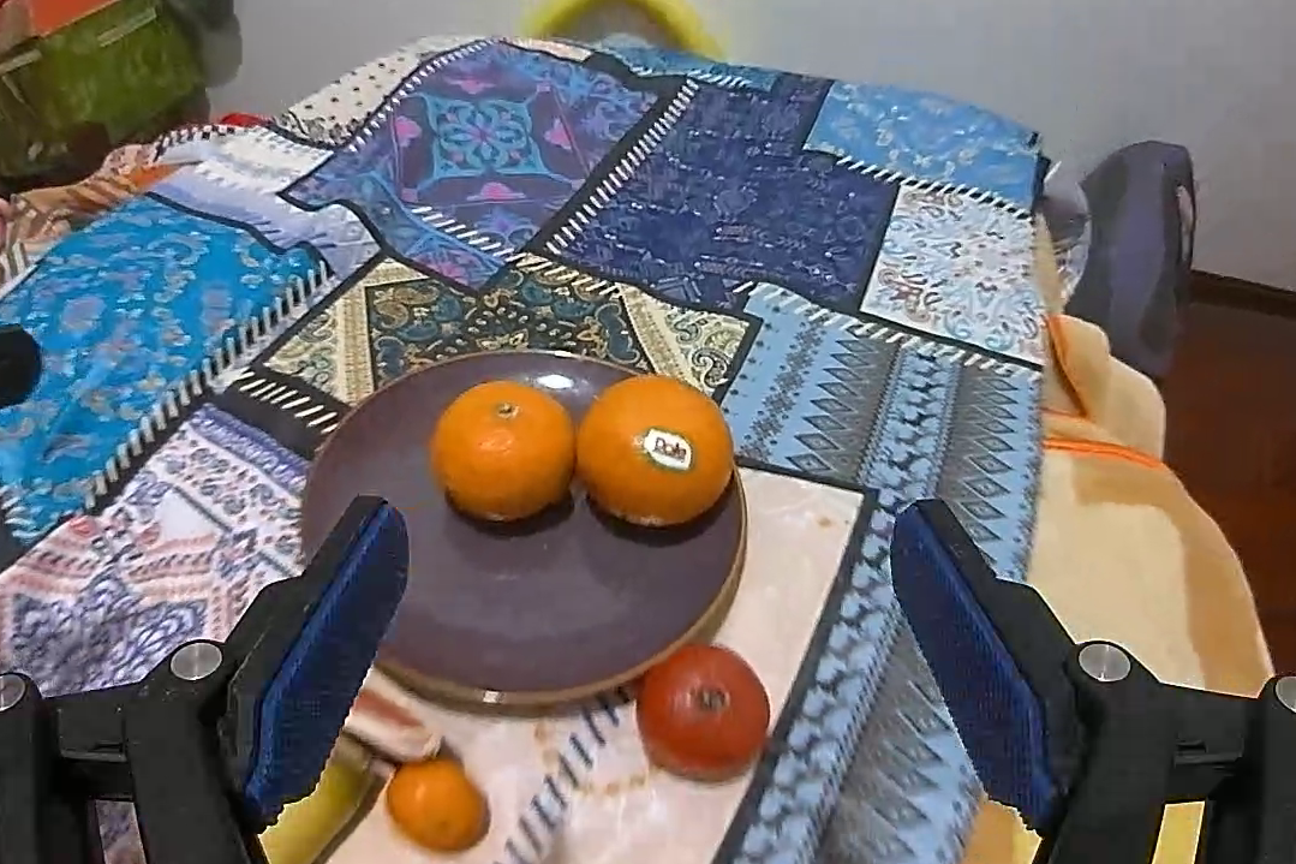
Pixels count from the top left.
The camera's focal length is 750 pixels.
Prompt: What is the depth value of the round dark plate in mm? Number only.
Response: 277

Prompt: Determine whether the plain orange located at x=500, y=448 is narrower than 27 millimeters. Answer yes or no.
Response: no

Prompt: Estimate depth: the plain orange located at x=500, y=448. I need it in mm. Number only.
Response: 301

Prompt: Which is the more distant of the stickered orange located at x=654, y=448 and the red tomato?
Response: stickered orange

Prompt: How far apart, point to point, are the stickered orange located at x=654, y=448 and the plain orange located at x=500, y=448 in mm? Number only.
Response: 64

